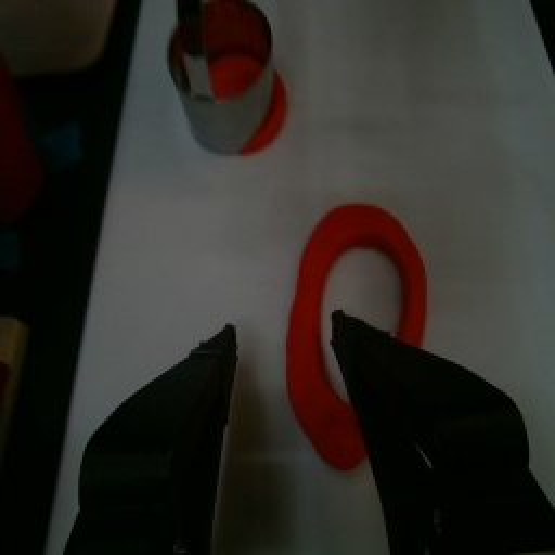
From the lens, the white cutting board located at (174, 239) is about 20.1 cm away.
The range from the camera to point (354, 326) is 12.7 cm.
Of point (343, 55) and point (482, 389), the more remote from the camera is point (343, 55).
Along the camera's viewing axis, point (168, 239) is 20.1 cm out.
